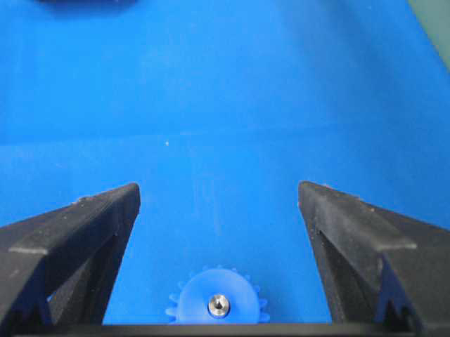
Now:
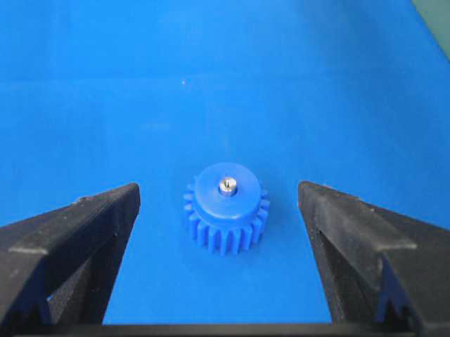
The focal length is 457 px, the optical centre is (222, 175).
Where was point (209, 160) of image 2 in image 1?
[196, 246]
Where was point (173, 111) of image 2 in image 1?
[154, 180]
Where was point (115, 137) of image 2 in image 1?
hidden
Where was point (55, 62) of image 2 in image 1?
[16, 118]
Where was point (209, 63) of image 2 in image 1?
[197, 116]
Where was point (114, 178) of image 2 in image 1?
hidden
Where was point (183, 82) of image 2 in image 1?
[166, 141]
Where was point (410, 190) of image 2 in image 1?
hidden
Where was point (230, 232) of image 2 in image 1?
out of view
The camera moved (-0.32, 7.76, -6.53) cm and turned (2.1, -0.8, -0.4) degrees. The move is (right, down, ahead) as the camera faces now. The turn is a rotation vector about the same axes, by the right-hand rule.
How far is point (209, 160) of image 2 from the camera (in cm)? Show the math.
In image 1: (196, 246)
Lens distortion: small
Corrected for the turn = (196, 246) rotated by (-2.1, 0.8, 0.4) degrees = (202, 263)
Shift in y = 263 - 160 = 103 px
Pixels from centre = 263 - 175 = 88 px
Depth = (focal length * move down - pixels from centre * move ahead) / shift = (457 * 7.76 - 88 * (-6.53)) / 103 = (3546.32 - (-574.64)) / 103 = 4120.96 / 103 = 40.0 cm
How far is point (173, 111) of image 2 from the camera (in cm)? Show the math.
In image 1: (154, 180)
Lens distortion: small
Corrected for the turn = (154, 180) rotated by (-2.1, 0.8, 0.4) degrees = (160, 196)
Shift in y = 196 - 111 = 85 px
Pixels from centre = 196 - 175 = 21 px
Depth = (focal length * move down - pixels from centre * move ahead) / shift = (457 * 7.76 - 21 * (-6.53)) / 85 = (3546.32 - (-137.13)) / 85 = 3683.45 / 85 = 43.3 cm
